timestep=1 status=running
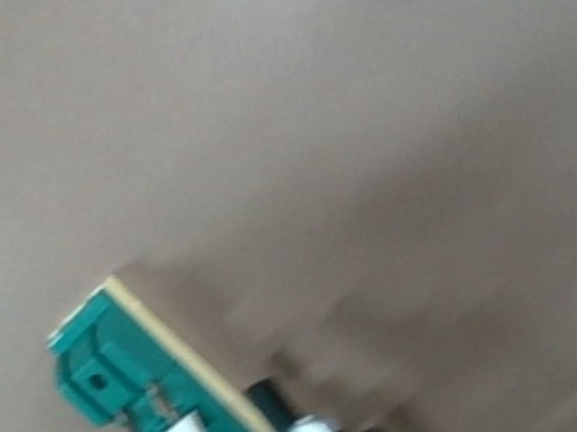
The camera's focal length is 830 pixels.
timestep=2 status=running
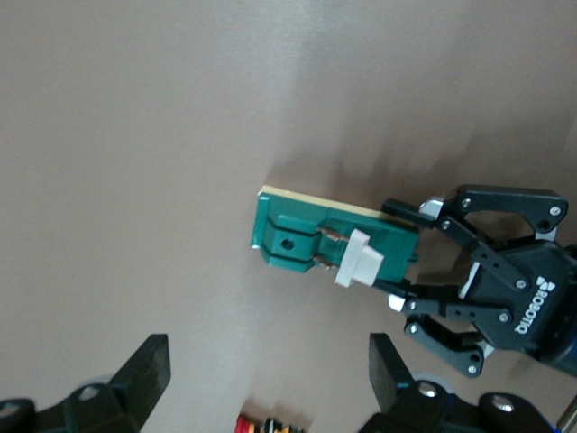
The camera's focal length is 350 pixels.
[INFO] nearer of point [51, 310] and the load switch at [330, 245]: The load switch at [330, 245]
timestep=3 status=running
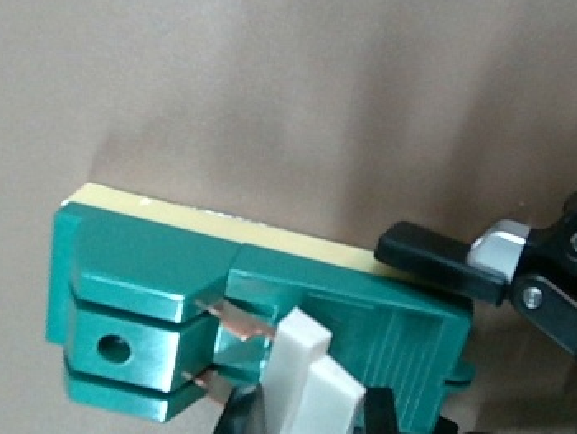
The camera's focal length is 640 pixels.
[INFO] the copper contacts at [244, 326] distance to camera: 17.1 cm
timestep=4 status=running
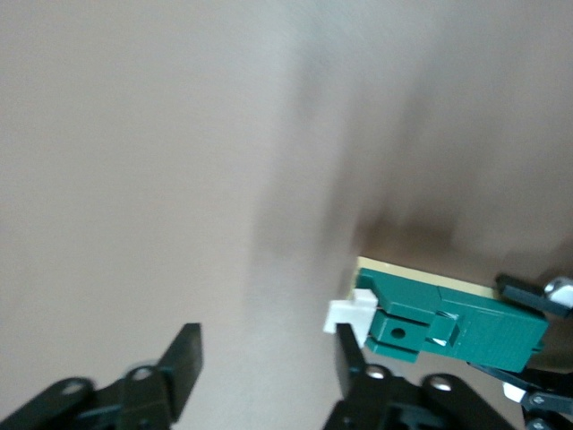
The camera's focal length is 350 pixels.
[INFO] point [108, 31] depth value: 22.3 cm
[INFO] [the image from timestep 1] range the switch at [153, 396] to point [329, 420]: 9.4 cm
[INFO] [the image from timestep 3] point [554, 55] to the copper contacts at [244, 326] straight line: 11.2 cm
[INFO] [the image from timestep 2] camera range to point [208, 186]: 27.8 cm
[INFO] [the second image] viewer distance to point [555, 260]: 21.3 cm
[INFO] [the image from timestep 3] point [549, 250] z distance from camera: 15.5 cm
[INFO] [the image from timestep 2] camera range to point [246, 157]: 26.5 cm
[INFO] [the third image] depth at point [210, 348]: 17.7 cm
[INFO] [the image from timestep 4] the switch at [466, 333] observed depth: 21.8 cm
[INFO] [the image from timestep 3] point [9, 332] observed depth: 22.5 cm
